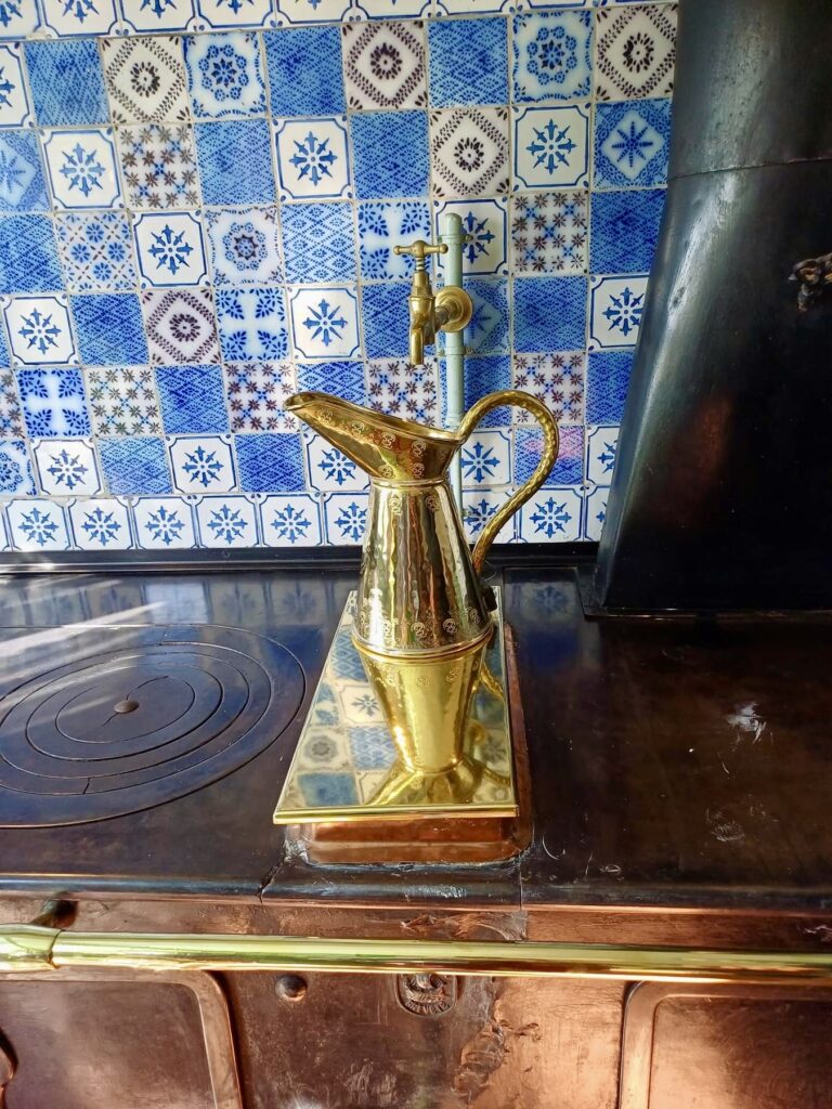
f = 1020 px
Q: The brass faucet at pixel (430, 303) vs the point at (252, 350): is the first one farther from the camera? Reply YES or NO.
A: NO
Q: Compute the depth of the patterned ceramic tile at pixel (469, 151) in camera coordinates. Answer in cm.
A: 153.0 centimetres
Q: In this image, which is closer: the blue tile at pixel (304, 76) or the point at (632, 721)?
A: The point at (632, 721)
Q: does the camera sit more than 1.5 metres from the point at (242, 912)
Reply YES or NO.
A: NO
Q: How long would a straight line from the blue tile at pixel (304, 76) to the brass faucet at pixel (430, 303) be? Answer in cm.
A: 41.2 centimetres
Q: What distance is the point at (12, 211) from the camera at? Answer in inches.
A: 62.7 inches
